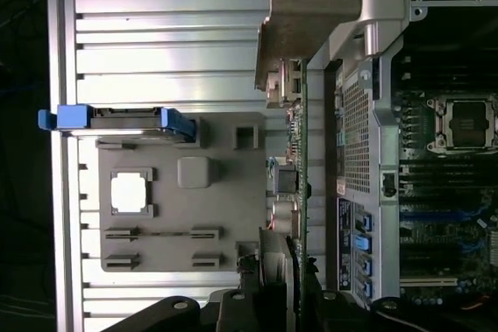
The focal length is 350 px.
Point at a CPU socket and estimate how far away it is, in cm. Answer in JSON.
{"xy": [467, 123], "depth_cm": 43.1}
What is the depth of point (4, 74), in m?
1.287
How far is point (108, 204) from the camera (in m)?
0.446
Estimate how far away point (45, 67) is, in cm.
127.5
